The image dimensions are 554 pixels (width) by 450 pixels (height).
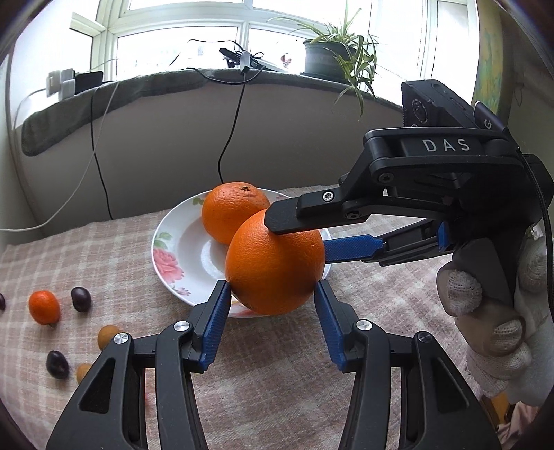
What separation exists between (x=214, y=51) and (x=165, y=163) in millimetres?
922

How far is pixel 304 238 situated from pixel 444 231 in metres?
0.087

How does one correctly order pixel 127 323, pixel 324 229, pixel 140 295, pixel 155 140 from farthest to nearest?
pixel 155 140, pixel 324 229, pixel 140 295, pixel 127 323

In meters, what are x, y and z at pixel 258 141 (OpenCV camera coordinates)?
(-0.028, -0.178, 0.401)

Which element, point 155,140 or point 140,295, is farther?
point 155,140

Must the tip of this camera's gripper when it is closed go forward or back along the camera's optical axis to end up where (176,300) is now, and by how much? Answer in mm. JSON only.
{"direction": "forward", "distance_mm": 44}

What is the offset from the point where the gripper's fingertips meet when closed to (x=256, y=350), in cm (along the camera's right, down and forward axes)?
(-1.3, 6.1, 2.0)

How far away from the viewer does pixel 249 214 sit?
0.655 ft

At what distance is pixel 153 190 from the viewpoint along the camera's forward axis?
1.187 feet

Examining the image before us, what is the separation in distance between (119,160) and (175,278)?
28.9 centimetres

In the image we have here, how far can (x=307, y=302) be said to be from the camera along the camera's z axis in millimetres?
191

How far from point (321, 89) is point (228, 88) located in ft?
0.662

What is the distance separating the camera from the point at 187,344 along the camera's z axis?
0.227ft

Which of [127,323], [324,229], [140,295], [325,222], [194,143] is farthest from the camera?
[194,143]

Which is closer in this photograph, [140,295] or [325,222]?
[325,222]

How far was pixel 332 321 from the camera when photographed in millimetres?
83

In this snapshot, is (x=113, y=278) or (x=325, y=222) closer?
(x=325, y=222)

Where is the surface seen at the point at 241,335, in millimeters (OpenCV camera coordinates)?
(-26, 87, 159)

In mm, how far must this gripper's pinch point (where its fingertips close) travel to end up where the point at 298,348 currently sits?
70

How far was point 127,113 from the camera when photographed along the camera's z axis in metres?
0.259

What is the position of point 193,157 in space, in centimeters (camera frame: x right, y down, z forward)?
(-14.8, -13.7, 36.3)

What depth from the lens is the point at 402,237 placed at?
0.139 m

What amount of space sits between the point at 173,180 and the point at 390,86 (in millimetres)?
1752

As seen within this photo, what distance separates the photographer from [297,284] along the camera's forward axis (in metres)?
0.114

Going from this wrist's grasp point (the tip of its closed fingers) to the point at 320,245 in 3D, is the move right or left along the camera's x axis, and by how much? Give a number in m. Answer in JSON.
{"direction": "right", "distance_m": 0.028}

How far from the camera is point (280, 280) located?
0.112 m

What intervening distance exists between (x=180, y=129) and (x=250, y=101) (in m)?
0.138
